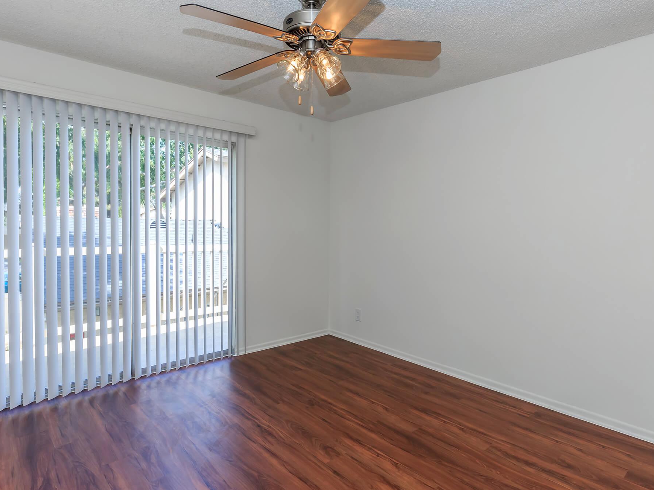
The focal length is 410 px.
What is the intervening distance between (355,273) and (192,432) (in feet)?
7.75

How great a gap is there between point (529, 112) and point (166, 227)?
298 centimetres

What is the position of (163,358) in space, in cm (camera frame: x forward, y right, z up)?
(346, -139, -96)

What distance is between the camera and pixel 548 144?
2888 millimetres

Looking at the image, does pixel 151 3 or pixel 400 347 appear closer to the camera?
pixel 151 3

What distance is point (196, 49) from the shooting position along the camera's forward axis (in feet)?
8.82

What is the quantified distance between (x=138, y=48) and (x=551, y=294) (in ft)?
10.9

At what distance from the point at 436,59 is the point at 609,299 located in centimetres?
197

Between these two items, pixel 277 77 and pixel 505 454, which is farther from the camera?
pixel 277 77

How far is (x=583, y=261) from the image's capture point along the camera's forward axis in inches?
108

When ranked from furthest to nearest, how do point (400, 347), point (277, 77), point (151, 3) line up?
point (400, 347), point (277, 77), point (151, 3)

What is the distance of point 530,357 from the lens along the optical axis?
3017 mm

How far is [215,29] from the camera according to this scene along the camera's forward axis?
241 cm

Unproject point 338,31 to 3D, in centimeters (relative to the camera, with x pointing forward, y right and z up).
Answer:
(174, 5, 93)

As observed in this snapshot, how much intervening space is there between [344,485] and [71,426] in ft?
5.67

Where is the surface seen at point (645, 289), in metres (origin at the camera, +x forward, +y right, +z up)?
(2.49, 1.93, -0.27)

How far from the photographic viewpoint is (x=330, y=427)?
2579mm

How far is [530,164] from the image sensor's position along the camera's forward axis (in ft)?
9.81

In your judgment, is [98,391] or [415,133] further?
[415,133]

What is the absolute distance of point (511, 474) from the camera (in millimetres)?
2130

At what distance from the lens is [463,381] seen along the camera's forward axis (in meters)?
3.39

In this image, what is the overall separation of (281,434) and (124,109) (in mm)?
2598

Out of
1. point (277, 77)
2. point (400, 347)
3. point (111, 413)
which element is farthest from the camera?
point (400, 347)
